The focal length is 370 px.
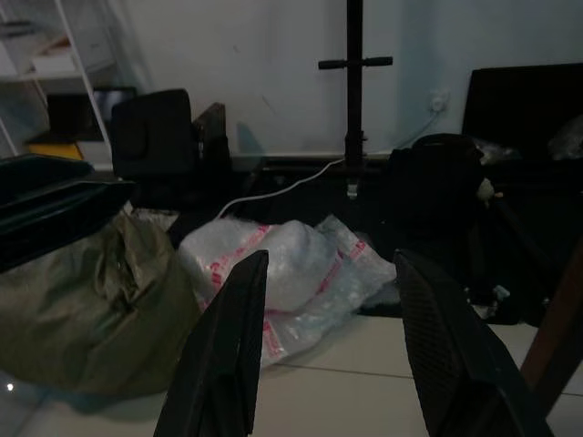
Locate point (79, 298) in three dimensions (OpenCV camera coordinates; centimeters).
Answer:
(-48.8, 19.1, 84.6)

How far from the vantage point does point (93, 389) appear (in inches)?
34.98

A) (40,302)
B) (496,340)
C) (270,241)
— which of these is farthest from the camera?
(270,241)

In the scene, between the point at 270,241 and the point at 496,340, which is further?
the point at 270,241

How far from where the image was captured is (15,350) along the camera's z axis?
33.89 inches

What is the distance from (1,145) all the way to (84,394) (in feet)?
4.90

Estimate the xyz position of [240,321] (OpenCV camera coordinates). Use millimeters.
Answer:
(-11, 22, 77)

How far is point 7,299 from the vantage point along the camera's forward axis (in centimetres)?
83.9

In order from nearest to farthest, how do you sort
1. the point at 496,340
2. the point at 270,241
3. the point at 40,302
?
the point at 496,340
the point at 40,302
the point at 270,241

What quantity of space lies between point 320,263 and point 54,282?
65.2cm

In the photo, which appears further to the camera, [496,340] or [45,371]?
[45,371]

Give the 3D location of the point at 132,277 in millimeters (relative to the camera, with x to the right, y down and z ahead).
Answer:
(-383, 150, 884)

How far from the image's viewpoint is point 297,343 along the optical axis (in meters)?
1.03

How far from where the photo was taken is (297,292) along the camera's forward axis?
99.6 cm

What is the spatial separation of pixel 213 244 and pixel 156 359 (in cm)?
34.6

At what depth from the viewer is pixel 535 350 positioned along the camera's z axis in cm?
57.3

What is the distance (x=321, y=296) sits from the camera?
3.503ft

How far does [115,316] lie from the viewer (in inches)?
33.21

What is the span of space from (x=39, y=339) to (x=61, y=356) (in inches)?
2.39

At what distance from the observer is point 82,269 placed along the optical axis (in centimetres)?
86.8

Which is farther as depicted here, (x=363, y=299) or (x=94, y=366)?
(x=363, y=299)

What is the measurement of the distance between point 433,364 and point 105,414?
1.14 metres

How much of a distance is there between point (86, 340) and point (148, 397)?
0.27 m
